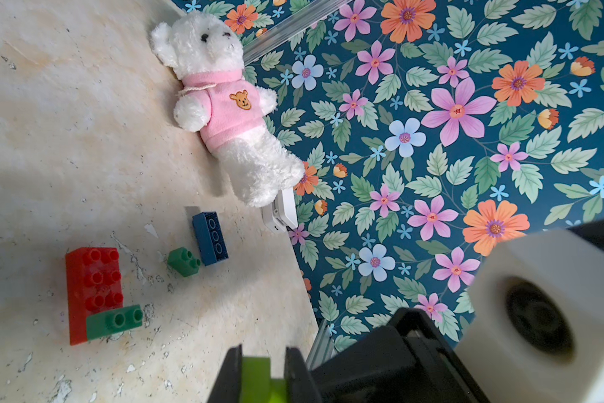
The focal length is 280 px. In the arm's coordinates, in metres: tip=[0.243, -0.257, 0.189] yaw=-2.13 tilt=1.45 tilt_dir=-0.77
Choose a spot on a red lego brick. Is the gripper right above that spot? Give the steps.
Red lego brick: pixel (94, 274)
Where the gripper would land: (267, 361)
Gap right in the picture ~ 0.002 m
Gap up in the picture ~ 0.089 m
Picture right, in the arm's axes = (cos(yaw), sin(yaw)) = (cos(-2.13), sin(-2.13)) = (-0.531, -0.848)
Picture up, in the arm's axes = (-sin(yaw), cos(yaw)) = (0.848, -0.531)
Move = gap right * picture right + gap up * picture up = 0.002 * (-0.531, -0.848) + 0.089 * (0.848, -0.531) = (0.074, -0.049) m
New position = tip + move = (0.243, -0.257) + (0.074, -0.049) = (0.317, -0.306) m
Length of the move = sqrt(0.074**2 + (-0.049)**2) = 0.089 m
Lined up (within 0.02 m)? 0.089 >= 0.02, so no
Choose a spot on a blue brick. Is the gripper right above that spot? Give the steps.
Blue brick: pixel (206, 223)
Where the gripper would land: (267, 361)
Gap right in the picture ~ 0.101 m, after correcting for the viewing angle (in raw pixels, the point is left of the landing spot)
Gap up in the picture ~ 0.225 m
Picture right, in the arm's axes = (cos(yaw), sin(yaw)) = (cos(-2.13), sin(-2.13)) = (-0.531, -0.848)
Picture up, in the arm's axes = (-sin(yaw), cos(yaw)) = (0.848, -0.531)
Move = gap right * picture right + gap up * picture up = 0.101 * (-0.531, -0.848) + 0.225 * (0.848, -0.531) = (0.137, -0.205) m
New position = tip + move = (0.243, -0.257) + (0.137, -0.205) = (0.380, -0.462) m
Length of the move = sqrt(0.137**2 + (-0.205)**2) = 0.247 m
Lined up (within 0.02 m)? 0.247 >= 0.02, so no
